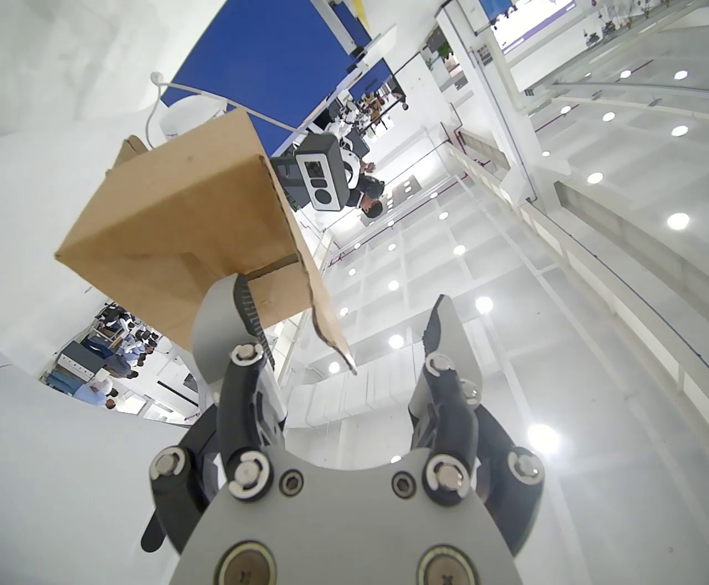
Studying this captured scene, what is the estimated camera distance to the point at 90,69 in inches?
10.76

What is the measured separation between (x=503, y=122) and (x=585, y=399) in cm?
562.8

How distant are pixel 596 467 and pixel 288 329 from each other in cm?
776.6

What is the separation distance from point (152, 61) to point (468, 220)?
26.963 feet

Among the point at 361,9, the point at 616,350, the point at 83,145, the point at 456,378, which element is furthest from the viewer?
the point at 616,350

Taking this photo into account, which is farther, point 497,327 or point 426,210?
point 426,210

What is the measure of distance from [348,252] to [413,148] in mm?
3755

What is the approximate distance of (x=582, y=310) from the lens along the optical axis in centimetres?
479.0

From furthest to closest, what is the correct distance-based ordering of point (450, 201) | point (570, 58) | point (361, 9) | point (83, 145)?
point (450, 201) > point (570, 58) > point (361, 9) > point (83, 145)

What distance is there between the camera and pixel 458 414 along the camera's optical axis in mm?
75

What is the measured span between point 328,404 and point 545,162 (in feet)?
24.893

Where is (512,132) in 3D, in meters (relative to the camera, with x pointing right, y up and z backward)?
(3.619, 3.631, -5.522)

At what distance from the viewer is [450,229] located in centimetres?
749.3

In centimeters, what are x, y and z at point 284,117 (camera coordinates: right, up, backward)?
(-21.4, 63.9, -90.5)

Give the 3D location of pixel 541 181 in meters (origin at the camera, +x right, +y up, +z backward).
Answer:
(4.522, 2.719, -5.886)

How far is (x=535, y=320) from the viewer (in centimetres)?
530.4

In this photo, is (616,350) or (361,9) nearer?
(361,9)

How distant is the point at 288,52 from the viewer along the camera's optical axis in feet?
2.589

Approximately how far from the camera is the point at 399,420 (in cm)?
564.7

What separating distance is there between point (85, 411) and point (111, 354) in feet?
19.856

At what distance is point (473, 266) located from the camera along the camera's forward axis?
21.779 feet

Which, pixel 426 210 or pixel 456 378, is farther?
pixel 426 210

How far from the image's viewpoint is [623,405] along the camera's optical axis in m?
3.794
